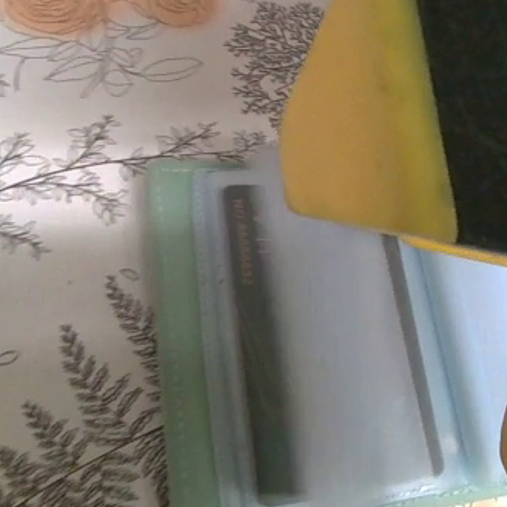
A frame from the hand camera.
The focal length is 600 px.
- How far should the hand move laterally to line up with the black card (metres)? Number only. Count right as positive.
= 0.003
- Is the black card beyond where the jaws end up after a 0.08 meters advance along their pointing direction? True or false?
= False.
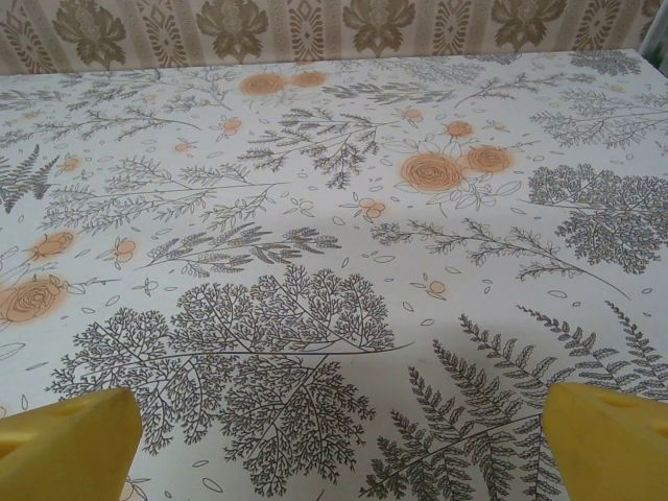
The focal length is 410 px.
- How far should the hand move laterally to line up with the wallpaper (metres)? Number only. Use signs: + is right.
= -0.021
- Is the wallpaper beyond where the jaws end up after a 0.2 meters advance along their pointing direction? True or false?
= True.
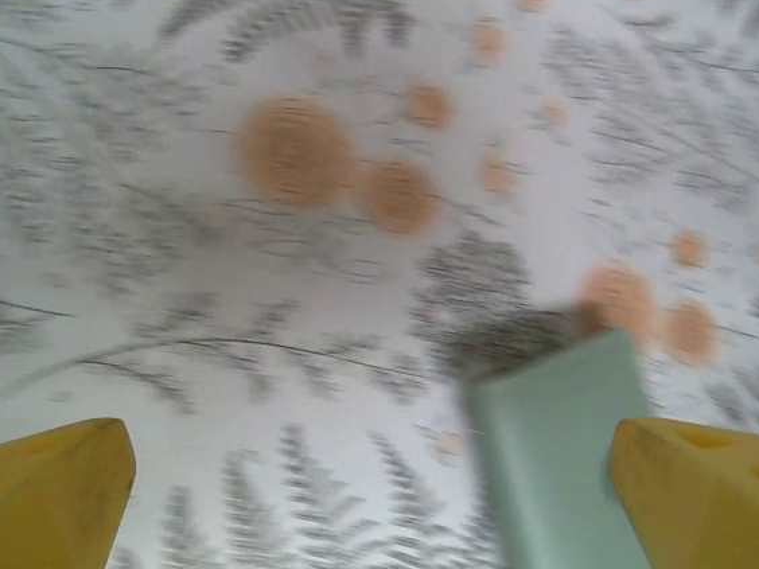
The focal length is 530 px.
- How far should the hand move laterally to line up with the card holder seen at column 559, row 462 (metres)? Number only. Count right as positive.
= 0.057
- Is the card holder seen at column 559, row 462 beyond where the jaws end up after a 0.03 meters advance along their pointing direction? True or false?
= True.
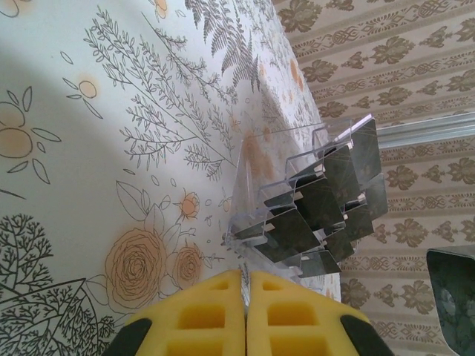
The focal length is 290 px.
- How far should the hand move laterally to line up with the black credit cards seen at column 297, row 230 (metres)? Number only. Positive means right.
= 0.046
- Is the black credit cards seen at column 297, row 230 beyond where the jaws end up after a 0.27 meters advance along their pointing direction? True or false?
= False.
